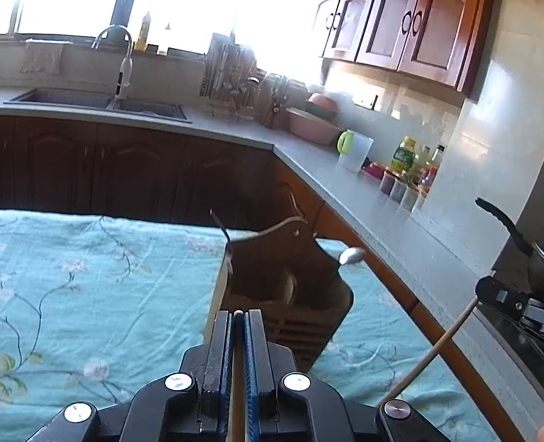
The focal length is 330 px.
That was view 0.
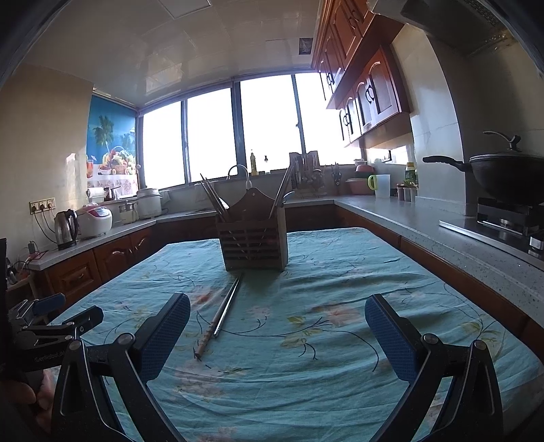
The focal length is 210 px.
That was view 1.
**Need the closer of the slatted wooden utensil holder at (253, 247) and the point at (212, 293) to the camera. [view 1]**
the point at (212, 293)

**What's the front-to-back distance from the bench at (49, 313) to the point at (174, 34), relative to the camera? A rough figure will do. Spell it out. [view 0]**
one hundred fifteen centimetres

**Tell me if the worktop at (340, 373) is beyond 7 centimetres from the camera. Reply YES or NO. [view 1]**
YES

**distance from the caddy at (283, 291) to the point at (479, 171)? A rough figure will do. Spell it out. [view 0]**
eighty-two centimetres

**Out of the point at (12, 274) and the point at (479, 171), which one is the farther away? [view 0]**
the point at (479, 171)

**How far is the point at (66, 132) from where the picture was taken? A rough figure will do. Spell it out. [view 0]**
ninety-nine centimetres

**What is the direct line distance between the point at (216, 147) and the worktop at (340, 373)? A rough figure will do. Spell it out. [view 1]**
two hundred eighteen centimetres

